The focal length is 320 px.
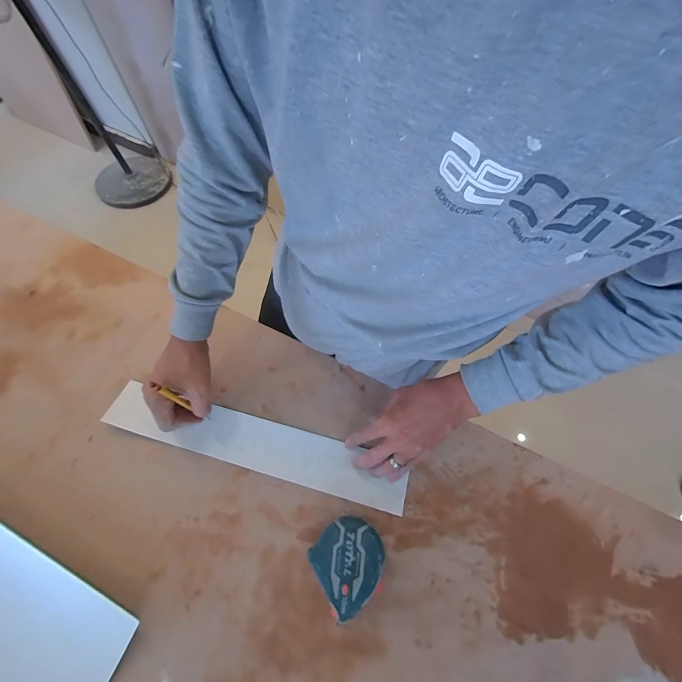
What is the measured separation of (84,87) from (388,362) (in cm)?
219.8

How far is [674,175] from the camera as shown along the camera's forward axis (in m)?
0.141

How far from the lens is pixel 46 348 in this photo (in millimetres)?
547

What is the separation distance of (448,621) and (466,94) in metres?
0.517

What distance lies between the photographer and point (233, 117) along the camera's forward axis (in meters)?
0.299

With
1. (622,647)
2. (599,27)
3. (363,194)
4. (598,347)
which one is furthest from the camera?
(622,647)

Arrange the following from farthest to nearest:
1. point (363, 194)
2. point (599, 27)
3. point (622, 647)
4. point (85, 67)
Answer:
point (85, 67)
point (622, 647)
point (363, 194)
point (599, 27)

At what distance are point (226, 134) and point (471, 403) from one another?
0.385 meters

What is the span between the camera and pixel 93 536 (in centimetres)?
42.4

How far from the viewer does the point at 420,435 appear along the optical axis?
0.399 metres

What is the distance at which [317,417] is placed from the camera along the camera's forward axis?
0.506 metres

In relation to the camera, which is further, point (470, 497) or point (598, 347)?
point (470, 497)

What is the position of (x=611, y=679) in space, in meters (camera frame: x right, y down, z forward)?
(0.307, 0.385, 0.369)

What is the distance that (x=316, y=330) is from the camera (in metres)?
0.477

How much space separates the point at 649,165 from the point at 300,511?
471 mm

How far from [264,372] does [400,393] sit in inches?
9.12

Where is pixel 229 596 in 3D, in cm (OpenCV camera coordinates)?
(-13.7, 31.4, 39.8)

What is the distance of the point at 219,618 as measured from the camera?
38.9 cm

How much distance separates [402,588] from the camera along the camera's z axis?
40.3 centimetres

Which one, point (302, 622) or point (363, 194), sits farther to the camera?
point (302, 622)

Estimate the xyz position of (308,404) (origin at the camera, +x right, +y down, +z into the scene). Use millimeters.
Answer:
(-51, 101, 515)

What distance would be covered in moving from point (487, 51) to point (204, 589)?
0.554 meters

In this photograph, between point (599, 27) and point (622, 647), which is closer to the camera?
point (599, 27)
